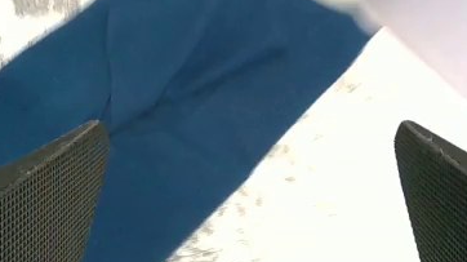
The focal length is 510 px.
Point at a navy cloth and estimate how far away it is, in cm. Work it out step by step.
Pixel: (200, 56)
Edges: (25, 52), (202, 221)
Size in pixels = √((202 − 25)² + (221 − 52)²) = 245 px
True size ≈ 21.5 cm
Depth = focal length × true size / size in pixels = 510 × 21.5 / 245 = 44.8 cm
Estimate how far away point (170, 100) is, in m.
0.45
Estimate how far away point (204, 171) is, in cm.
44.5
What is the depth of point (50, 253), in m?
0.11
